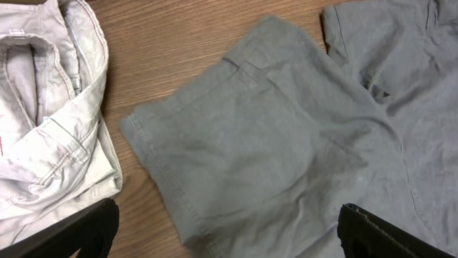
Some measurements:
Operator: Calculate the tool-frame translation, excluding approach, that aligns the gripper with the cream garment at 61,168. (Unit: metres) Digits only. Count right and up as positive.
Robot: [-0.161, -0.059]
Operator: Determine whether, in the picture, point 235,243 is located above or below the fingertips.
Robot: below
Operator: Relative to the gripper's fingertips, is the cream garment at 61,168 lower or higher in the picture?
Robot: higher
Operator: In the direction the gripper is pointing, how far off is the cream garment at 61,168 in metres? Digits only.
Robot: 0.111
